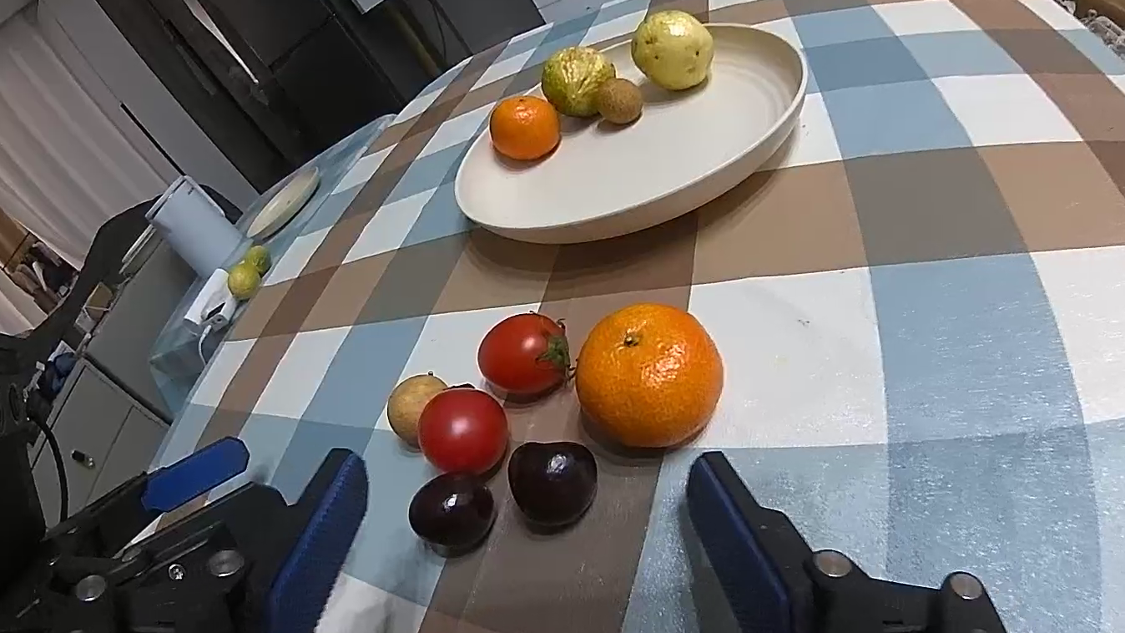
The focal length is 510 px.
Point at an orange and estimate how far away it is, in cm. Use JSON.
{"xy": [648, 368], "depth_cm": 13.0}
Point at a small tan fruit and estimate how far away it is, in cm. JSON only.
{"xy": [406, 402], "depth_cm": 18.3}
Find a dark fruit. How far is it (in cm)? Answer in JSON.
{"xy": [554, 477], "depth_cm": 13.8}
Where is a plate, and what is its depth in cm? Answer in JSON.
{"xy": [610, 179], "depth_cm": 24.9}
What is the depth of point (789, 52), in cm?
20.7
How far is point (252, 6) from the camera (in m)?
1.79
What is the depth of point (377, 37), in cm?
197.1
